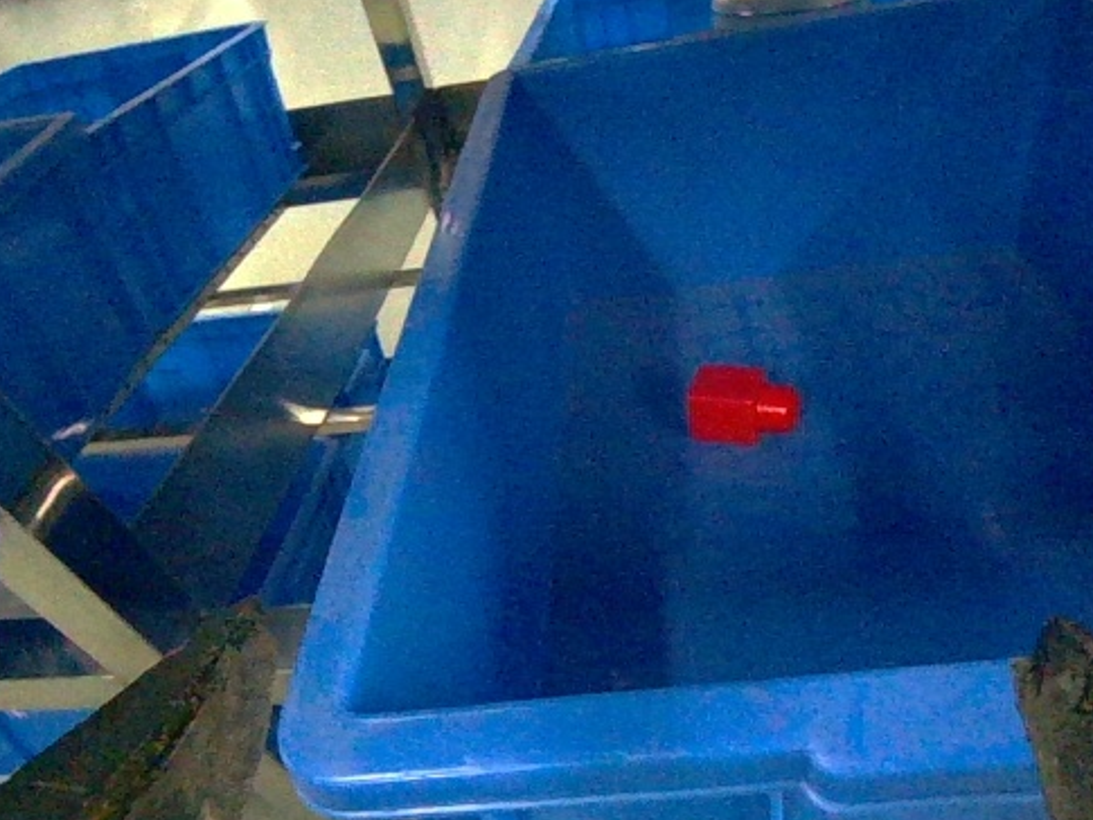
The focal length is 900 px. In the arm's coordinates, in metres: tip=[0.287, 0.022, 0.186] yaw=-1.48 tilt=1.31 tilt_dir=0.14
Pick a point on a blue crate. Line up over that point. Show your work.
Blue crate: pixel (573, 737)
Spot straight below the gripper: below the image
Offset right in the image ≈ -0.024 m
Offset up in the image ≈ 0.028 m
Image right, in the arm's axes = (cos(yaw), sin(yaw)) = (cos(-1.48), sin(-1.48)) = (0.091, -0.996)
Image up, in the arm's axes = (-sin(yaw), cos(yaw)) = (0.996, 0.091)
Move = offset right × image right + offset up × image up = -0.024 × (0.091, -0.996) + 0.028 × (0.996, 0.091) = (0.026, 0.026) m
Goal = tip + move = (0.287, 0.022) + (0.026, 0.026) = (0.313, 0.048) m
Distance to move = √(0.026² + 0.026²) = 0.037 m
Lined up before the move (within 0.02 m)? 0.037 ≥ 0.02, so no
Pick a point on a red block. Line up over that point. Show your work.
Red block: pixel (740, 406)
Spot straight below the gripper: below the image
Offset right in the image ≈ 0.033 m
Offset up in the image ≈ 0.303 m
Image right, in the arm's axes = (cos(yaw), sin(yaw)) = (cos(-1.48), sin(-1.48)) = (0.091, -0.996)
Image up, in the arm's axes = (-sin(yaw), cos(yaw)) = (0.996, 0.091)
Move = offset right × image right + offset up × image up = 0.033 × (0.091, -0.996) + 0.303 × (0.996, 0.091) = (0.305, -0.005) m
Goal = tip + move = (0.287, 0.022) + (0.305, -0.005) = (0.592, 0.017) m
Distance to move = √(0.305² + (-0.005)²) = 0.305 m
Lined up before the move (within 0.02 m)? 0.305 ≥ 0.02, so no
